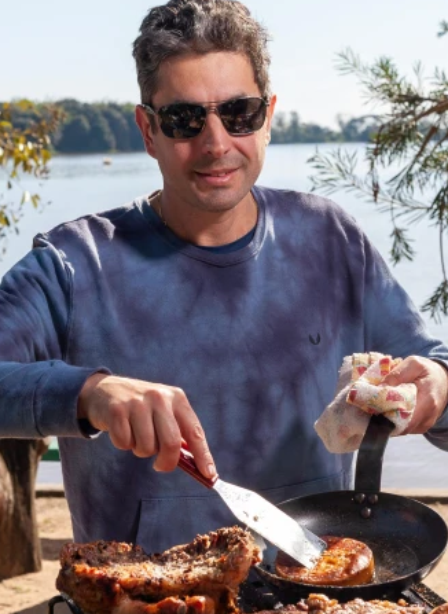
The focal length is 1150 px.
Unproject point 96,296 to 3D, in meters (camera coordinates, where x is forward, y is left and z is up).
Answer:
(3.11, 0.35, 0.03)

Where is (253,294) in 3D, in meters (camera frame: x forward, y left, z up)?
(3.22, -0.08, 0.03)

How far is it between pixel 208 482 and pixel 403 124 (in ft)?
8.32

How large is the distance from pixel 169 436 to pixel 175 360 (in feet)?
2.91

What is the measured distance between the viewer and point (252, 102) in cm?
302

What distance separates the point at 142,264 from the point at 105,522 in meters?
0.72

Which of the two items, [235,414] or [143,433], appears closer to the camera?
[143,433]

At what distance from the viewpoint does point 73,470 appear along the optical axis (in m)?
3.18

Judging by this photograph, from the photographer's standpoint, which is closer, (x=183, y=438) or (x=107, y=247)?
(x=183, y=438)

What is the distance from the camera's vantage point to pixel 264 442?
315 centimetres

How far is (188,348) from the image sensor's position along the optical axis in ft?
10.3

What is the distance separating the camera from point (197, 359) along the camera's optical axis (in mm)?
3125

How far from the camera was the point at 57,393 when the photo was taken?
2.40 m

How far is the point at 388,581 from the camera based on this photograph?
2402 millimetres

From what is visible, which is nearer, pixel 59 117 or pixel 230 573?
pixel 230 573

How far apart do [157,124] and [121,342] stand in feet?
1.95

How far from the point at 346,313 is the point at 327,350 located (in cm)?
15

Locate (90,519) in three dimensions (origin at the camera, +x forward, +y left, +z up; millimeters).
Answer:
(3164, 371, -590)

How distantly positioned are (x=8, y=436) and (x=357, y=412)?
0.82 metres

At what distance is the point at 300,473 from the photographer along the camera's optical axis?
3197 millimetres

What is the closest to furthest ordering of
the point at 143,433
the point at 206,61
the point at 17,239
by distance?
the point at 143,433
the point at 206,61
the point at 17,239

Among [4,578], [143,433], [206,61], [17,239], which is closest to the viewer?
[143,433]

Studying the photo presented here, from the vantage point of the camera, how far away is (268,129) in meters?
3.22
